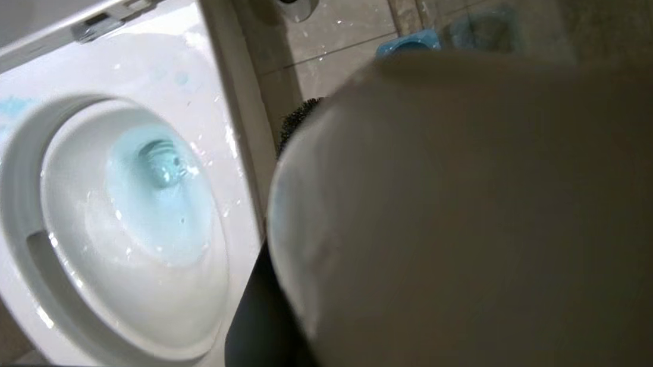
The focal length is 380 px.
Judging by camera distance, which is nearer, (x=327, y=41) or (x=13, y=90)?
(x=13, y=90)

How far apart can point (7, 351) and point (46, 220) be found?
47.8cm

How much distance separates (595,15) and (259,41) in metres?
0.661

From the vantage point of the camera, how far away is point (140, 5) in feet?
1.275

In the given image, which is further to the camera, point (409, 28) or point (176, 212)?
point (409, 28)

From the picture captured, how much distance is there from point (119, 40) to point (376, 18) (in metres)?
0.532

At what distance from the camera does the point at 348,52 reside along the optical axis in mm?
799

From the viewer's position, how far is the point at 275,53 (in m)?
0.799

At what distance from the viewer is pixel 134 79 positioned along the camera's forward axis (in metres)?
0.419

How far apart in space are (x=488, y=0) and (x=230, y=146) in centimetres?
62.0

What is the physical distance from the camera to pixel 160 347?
1.788 ft

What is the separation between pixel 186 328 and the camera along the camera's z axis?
555mm

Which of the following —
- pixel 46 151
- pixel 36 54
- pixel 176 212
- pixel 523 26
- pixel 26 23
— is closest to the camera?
pixel 26 23

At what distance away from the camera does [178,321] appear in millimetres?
564

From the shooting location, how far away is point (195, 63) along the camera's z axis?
0.416 metres

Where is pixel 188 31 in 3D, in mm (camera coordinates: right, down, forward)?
(-151, -167, 410)

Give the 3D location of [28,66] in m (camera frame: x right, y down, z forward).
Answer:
(-0.340, -0.134, 0.417)
